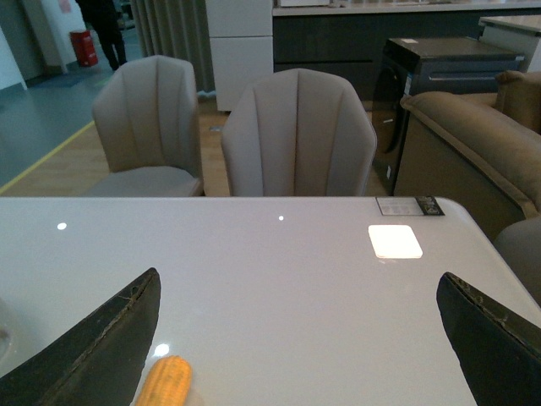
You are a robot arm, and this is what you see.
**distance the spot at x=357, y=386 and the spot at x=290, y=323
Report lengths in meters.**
0.130 m

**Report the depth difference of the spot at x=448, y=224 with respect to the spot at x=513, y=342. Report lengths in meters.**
0.650 m

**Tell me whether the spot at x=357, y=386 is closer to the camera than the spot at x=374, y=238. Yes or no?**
yes

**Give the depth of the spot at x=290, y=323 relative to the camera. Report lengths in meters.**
0.517 m

